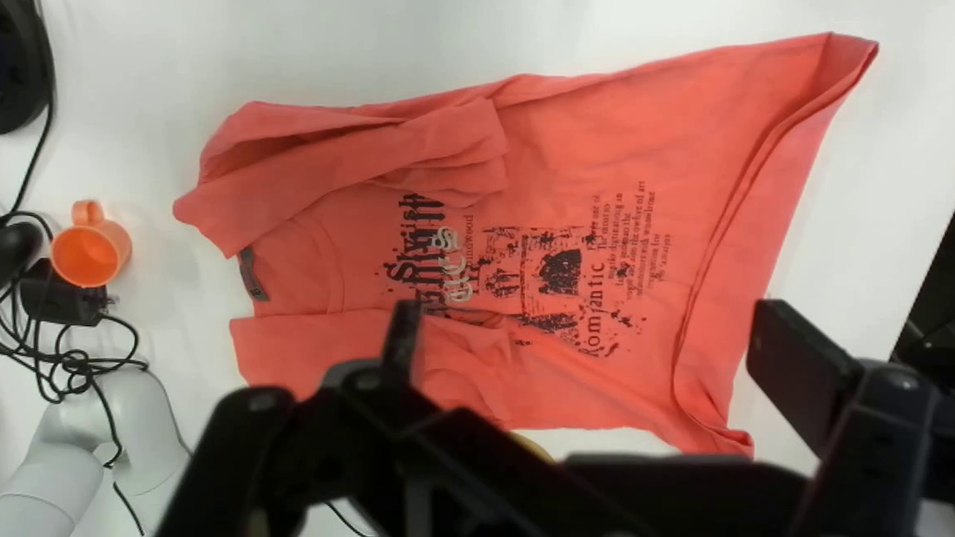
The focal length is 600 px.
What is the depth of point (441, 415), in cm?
9.8
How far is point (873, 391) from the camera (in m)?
0.111
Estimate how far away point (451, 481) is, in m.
0.086
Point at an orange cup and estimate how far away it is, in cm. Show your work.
Position in the image: (92, 243)
Endpoints: (71, 282), (107, 220)
Apparent size = √((107 - 71)² + (282 - 220)²) = 72 px
Real size ≈ 6.4 cm
Distance from the camera = focal length × real size / apparent size = 600 × 6.4 / 72 = 53.3 cm
